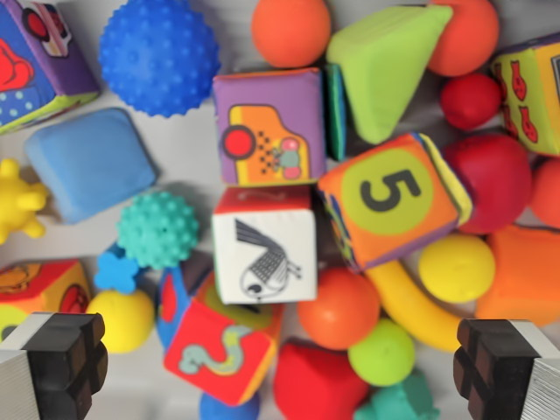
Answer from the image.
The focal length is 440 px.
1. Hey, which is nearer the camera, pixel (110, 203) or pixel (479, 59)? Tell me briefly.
Comparing pixel (110, 203) with pixel (479, 59), the nearer to the camera is pixel (479, 59).
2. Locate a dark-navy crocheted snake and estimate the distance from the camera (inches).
I can't see the dark-navy crocheted snake here.
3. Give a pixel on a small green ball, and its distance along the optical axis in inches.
(381, 353), 15 inches
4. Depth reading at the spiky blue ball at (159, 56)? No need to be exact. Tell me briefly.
From the lens, the spiky blue ball at (159, 56) is about 12 inches away.
